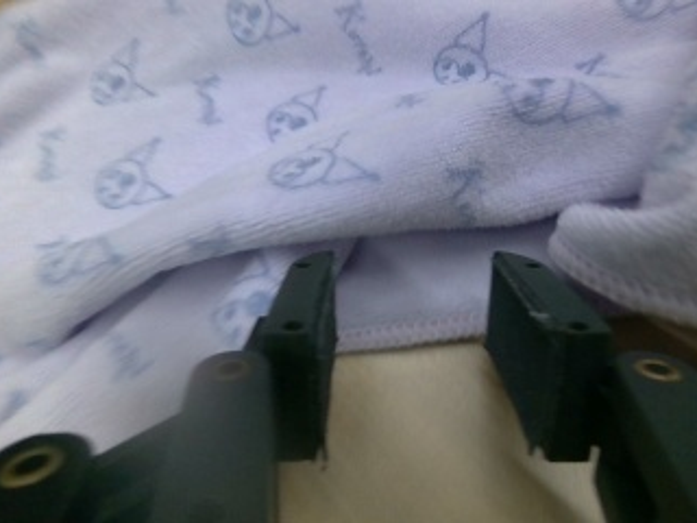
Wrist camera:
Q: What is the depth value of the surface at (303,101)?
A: approximately 6.3 inches
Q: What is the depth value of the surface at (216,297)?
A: approximately 4.4 inches
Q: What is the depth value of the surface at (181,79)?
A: approximately 7.0 inches
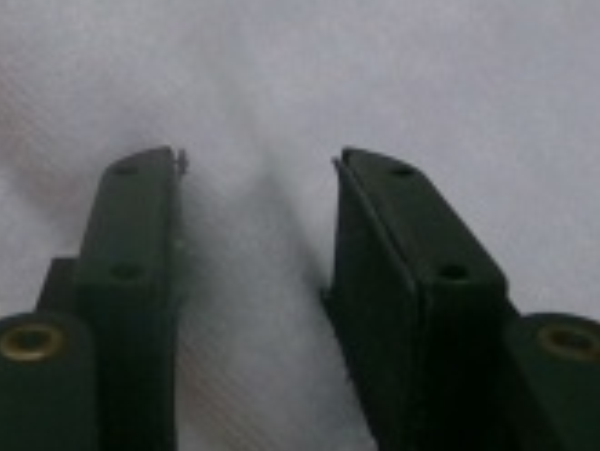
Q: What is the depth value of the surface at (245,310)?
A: approximately 3.8 inches
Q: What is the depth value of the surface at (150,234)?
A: approximately 3.2 inches
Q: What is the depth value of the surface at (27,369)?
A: approximately 2.5 inches
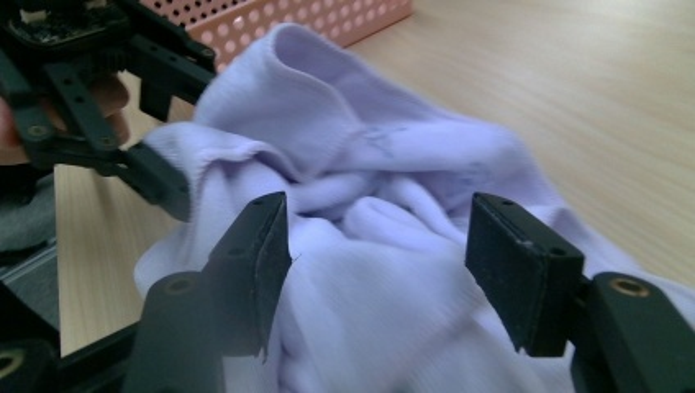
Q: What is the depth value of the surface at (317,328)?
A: approximately 5.3 inches
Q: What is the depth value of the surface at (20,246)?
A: approximately 48.7 inches
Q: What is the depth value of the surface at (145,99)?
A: approximately 8.4 inches
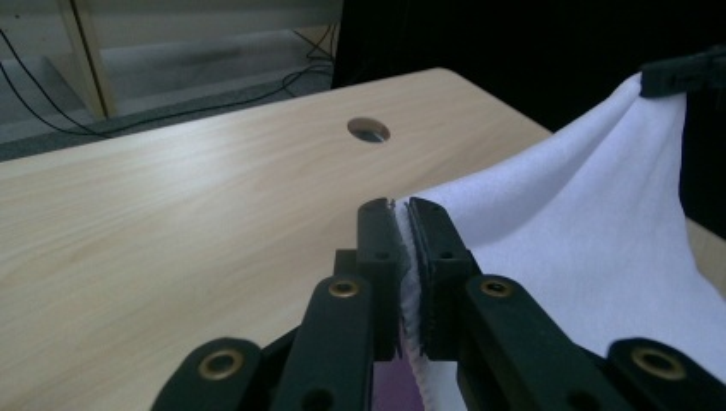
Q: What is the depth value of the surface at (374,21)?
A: approximately 51.2 inches
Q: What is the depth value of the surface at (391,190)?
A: approximately 13.9 inches
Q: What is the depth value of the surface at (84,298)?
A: approximately 8.7 inches
